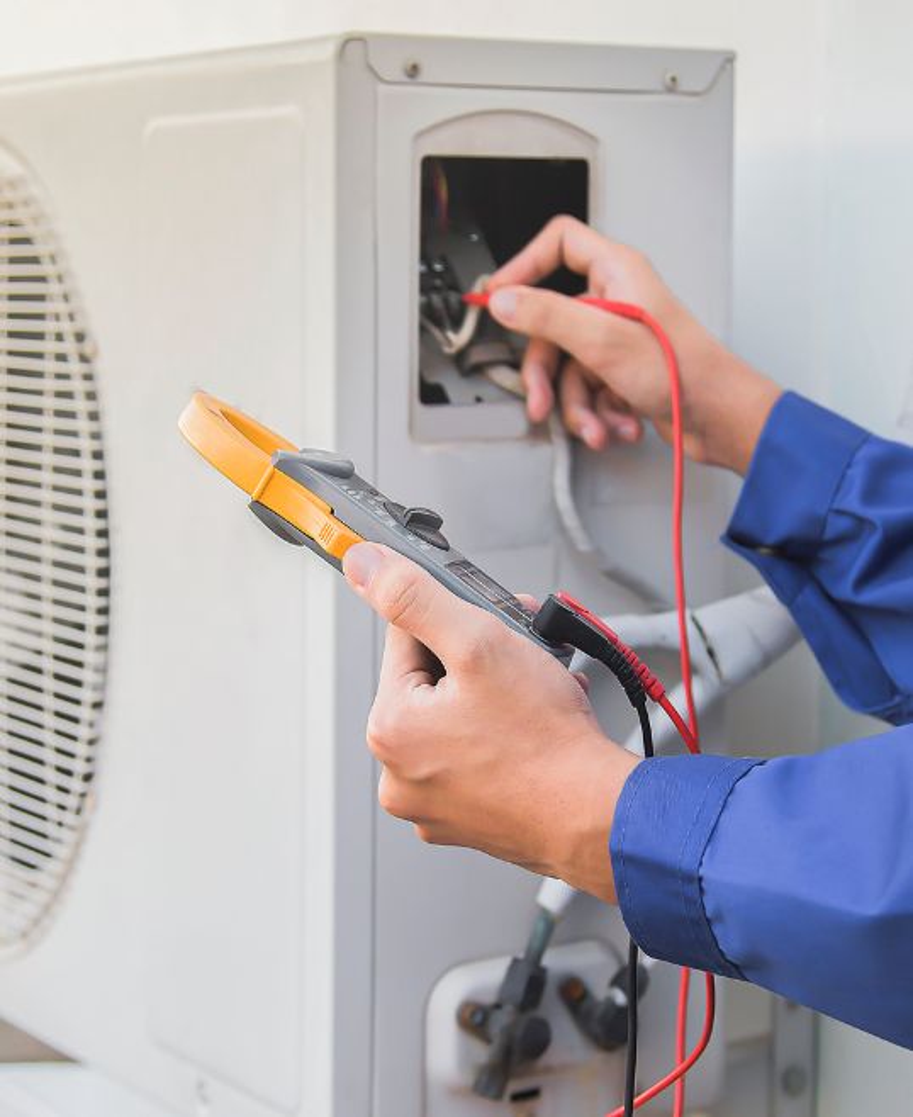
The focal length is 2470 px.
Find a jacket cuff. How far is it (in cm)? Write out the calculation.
Position in the image: (671, 854)
Endpoints: (667, 959), (676, 757)
Apparent size = √((676 − 667)² + (959 − 757)²) = 202 px
True size ≈ 8.5 cm
Distance = focal length × true size ÷ apparent size = 2470 × 8.5 ÷ 202 = 103.9 cm
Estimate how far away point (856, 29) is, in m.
1.484
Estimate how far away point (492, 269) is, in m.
1.314
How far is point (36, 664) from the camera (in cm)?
142.8
